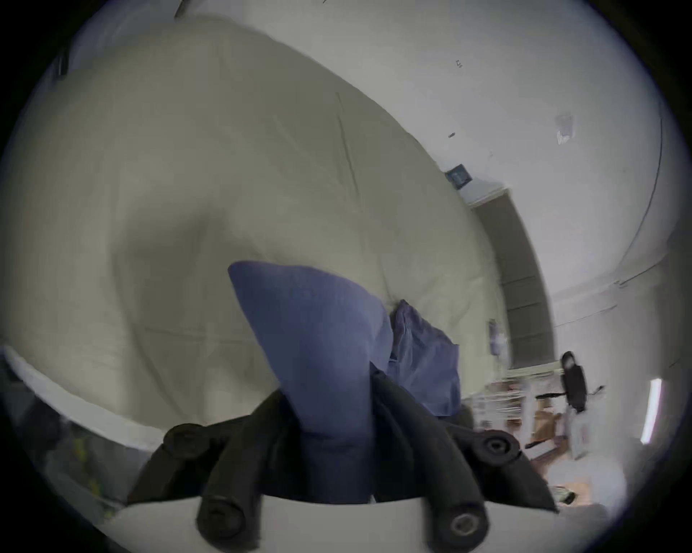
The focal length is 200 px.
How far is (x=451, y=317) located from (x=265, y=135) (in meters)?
0.552

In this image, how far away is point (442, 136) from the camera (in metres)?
0.886

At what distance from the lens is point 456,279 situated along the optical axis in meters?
0.559

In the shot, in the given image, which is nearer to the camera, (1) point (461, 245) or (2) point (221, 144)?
(2) point (221, 144)

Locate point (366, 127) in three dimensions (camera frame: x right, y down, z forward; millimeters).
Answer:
(58, -435, 490)

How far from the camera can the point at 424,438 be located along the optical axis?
48mm

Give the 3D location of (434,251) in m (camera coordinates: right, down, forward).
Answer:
(0.231, -0.069, 0.502)

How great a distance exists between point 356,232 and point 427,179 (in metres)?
0.573

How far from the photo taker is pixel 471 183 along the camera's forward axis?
114.1 centimetres

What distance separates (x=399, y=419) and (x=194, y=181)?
10.67 inches

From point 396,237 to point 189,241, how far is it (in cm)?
34.9

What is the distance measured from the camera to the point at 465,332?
52.1cm

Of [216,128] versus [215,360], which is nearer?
[215,360]

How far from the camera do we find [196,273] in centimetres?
16.2

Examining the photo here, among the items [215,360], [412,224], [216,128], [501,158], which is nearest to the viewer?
[215,360]

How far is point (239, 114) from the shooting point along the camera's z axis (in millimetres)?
222

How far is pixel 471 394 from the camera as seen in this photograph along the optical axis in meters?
0.483

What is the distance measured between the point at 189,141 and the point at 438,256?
571mm

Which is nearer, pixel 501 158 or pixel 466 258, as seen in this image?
pixel 466 258

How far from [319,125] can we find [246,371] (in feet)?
1.447

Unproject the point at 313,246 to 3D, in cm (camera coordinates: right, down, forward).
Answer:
(-4.2, -4.0, 25.8)

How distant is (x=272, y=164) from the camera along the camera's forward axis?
24.5 cm

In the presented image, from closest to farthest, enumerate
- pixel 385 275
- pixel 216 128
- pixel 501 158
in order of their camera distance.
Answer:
pixel 216 128 < pixel 385 275 < pixel 501 158
